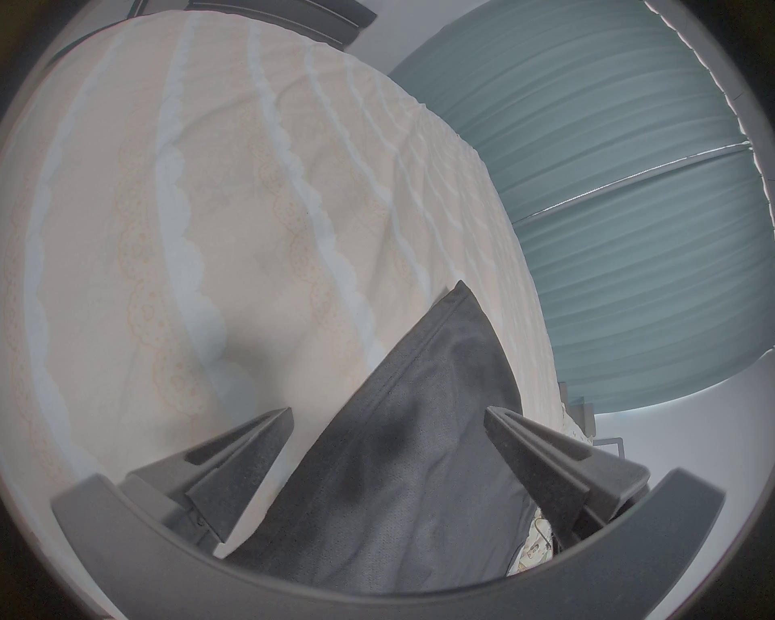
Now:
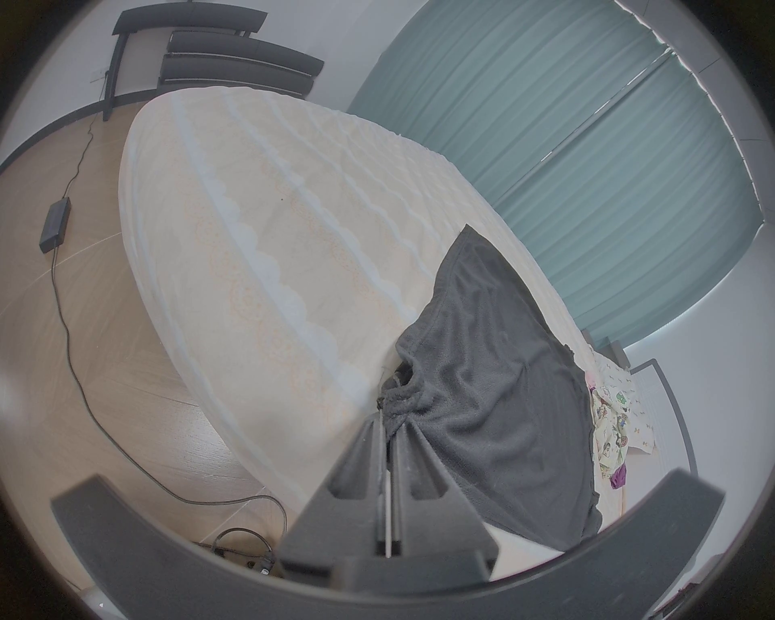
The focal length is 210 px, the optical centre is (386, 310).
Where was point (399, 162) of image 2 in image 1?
[391, 133]
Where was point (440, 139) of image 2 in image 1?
[480, 133]
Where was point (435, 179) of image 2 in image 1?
[448, 175]
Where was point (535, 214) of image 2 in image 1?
[556, 250]
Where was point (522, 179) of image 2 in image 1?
[555, 206]
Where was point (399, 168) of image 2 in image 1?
[382, 141]
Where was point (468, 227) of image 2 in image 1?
[461, 286]
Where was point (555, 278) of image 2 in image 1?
[552, 322]
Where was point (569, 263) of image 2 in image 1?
[572, 313]
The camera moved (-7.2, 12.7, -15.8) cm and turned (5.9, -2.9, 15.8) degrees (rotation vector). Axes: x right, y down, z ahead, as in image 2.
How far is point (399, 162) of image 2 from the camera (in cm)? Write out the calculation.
Same point in image 1: (391, 133)
Lens distortion: too large to triangulate
Depth by eye ≈ 41.6 cm
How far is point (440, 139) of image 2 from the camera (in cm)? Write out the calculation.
Same point in image 1: (480, 133)
Lens distortion: too large to triangulate
Depth by eye ≈ 135.0 cm
